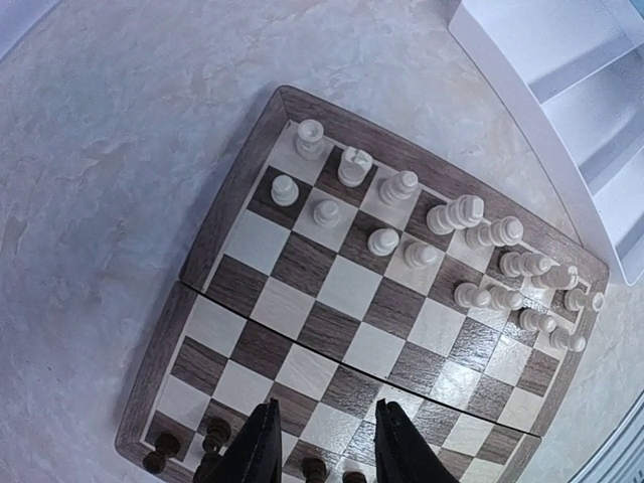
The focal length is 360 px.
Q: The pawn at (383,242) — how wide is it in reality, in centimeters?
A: 1.7 cm
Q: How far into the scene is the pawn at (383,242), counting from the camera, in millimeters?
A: 193 mm
